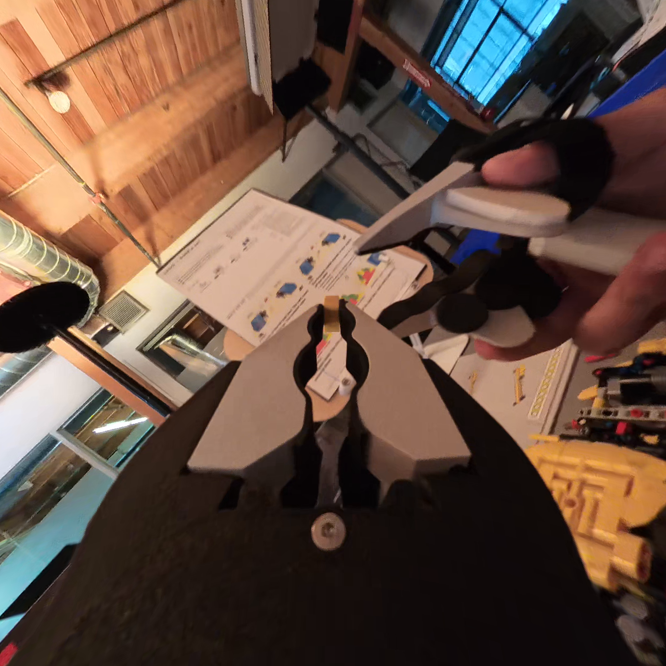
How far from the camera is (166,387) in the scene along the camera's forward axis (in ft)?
11.42

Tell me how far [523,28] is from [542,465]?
663.2 cm

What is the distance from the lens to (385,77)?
492.1 cm

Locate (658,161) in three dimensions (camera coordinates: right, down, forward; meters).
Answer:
(0.138, -0.073, 0.119)

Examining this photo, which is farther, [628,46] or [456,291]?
[628,46]

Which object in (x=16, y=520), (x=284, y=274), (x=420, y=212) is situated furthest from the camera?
(x=16, y=520)

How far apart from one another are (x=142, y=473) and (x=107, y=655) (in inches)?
1.17

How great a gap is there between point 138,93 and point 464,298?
368.0 centimetres

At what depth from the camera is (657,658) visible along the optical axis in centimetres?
11.1

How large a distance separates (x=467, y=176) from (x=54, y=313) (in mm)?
1832

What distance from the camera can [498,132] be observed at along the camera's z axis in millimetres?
132

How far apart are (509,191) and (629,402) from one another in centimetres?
19.0

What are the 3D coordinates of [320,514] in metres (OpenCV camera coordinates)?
(-0.002, 0.033, 0.052)

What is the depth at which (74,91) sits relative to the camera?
85.97 inches

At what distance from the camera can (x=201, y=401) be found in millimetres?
81

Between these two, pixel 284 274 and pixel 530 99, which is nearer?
pixel 284 274

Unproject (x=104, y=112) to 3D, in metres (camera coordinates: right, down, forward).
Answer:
(-1.938, -1.875, 2.460)

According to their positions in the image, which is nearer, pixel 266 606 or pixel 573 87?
pixel 266 606

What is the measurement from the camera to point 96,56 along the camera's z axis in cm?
215.6

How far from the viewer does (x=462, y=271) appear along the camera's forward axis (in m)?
0.17

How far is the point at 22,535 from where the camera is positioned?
3.28 m

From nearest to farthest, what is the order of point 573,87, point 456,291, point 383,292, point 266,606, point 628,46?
point 266,606 < point 456,291 < point 383,292 < point 628,46 < point 573,87

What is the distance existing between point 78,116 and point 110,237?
137.6 cm
